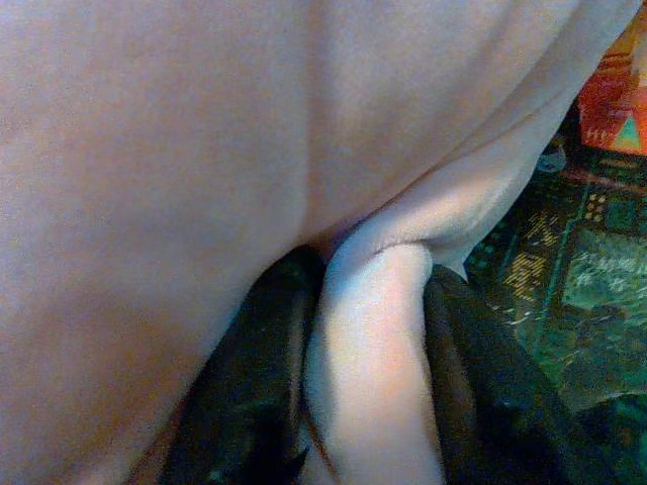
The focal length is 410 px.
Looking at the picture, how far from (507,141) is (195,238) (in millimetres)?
71

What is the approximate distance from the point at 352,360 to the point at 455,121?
0.05 metres

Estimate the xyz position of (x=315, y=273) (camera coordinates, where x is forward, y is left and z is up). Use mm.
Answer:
(83, 2, -6)

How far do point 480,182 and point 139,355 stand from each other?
75mm

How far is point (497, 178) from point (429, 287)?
1.23 inches

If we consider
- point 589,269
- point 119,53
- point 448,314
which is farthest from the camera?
point 589,269

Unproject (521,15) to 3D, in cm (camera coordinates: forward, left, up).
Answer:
(6.7, -3.2, 3.7)

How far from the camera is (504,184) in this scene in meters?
0.09

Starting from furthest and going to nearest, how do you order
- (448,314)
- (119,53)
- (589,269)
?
(589,269), (448,314), (119,53)

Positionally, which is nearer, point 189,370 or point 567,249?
point 189,370

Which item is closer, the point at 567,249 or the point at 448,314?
the point at 448,314

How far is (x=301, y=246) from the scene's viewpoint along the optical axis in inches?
3.29

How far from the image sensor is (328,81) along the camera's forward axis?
0.06 metres

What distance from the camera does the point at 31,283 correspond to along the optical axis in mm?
54

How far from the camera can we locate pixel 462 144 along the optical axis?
87 mm

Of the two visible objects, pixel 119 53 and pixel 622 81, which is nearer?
pixel 119 53

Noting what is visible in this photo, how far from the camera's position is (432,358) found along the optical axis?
73 mm

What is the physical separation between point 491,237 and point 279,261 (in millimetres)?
57

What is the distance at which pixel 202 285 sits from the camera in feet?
0.22

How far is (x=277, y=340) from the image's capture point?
2.65 inches

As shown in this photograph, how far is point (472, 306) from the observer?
0.253ft

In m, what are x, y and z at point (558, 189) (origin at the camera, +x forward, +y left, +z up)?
(0.108, -0.062, 0.014)
